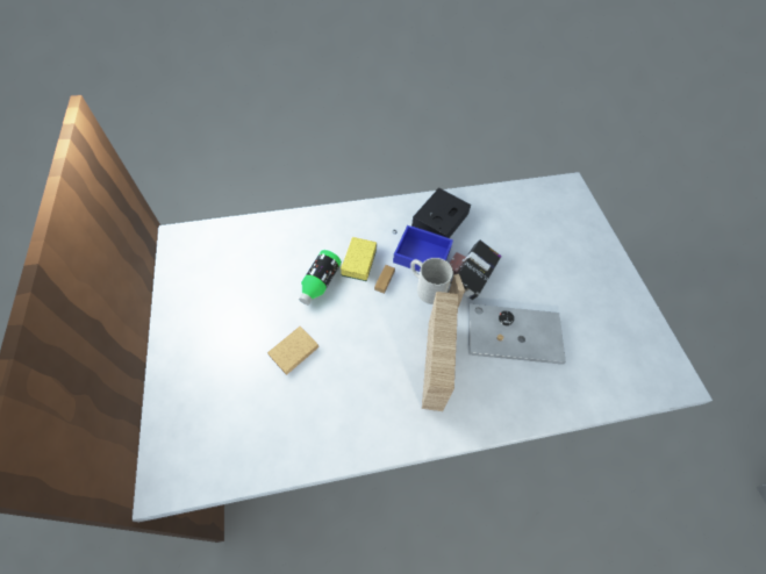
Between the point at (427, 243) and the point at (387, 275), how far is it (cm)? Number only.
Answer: 15.8
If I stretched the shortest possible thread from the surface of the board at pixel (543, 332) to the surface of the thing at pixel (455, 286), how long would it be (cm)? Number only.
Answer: 2.4
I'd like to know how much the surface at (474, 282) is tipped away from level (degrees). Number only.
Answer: 18
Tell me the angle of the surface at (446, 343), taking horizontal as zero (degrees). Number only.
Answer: 0
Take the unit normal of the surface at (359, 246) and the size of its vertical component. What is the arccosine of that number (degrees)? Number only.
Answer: 0
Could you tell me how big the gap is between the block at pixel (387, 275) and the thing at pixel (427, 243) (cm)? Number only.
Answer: 2.4
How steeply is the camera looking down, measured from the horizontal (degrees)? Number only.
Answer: 60
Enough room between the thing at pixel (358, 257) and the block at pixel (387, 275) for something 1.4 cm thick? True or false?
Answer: True.
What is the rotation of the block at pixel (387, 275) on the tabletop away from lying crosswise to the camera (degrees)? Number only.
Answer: 68
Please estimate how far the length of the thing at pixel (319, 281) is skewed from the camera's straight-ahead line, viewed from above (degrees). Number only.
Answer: 21
